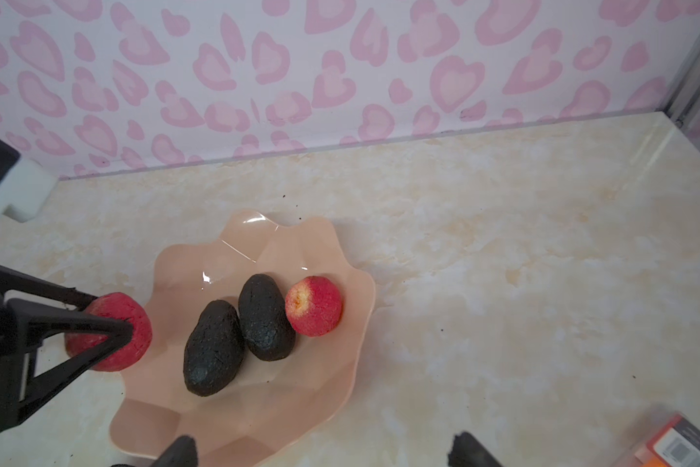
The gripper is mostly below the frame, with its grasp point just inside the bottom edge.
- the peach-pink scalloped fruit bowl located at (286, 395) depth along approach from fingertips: 6.0in.
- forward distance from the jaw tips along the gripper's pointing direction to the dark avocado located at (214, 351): 6.5in.
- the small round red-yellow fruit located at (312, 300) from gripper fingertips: 7.6in.
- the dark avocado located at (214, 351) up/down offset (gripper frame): Down: 4.2in.
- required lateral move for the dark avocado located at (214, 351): Left.
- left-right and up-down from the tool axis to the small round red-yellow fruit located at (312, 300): Left: 0.2in; down: 2.6in.
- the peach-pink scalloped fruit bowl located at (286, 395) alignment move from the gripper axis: Left: 1.1in; down: 5.7in.
